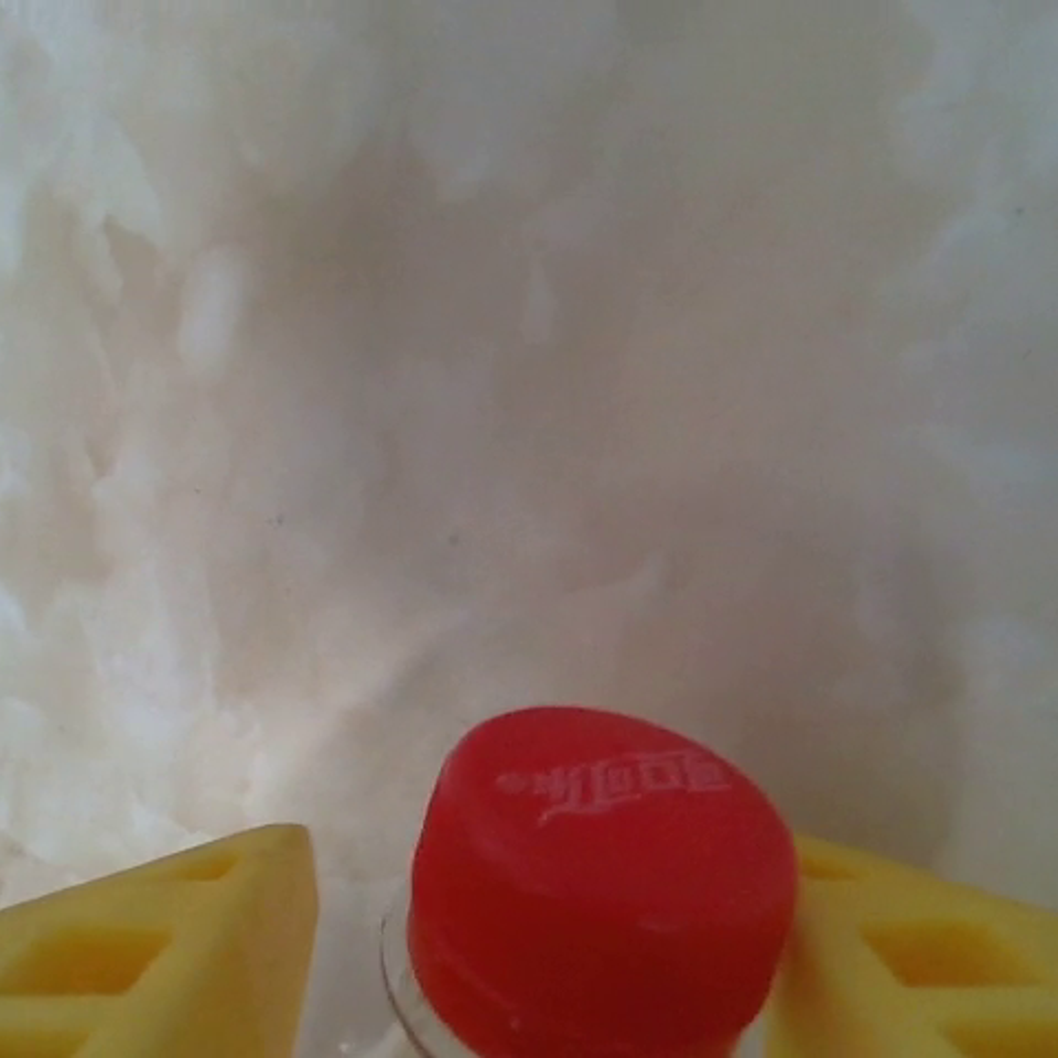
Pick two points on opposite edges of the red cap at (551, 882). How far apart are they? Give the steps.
True size ≈ 3.2 cm
Edges: (413, 882), (796, 882)
Size in pixels = 796 - 413 = 383 px
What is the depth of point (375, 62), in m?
0.108
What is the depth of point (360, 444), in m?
0.118
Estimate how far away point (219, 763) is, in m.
0.141
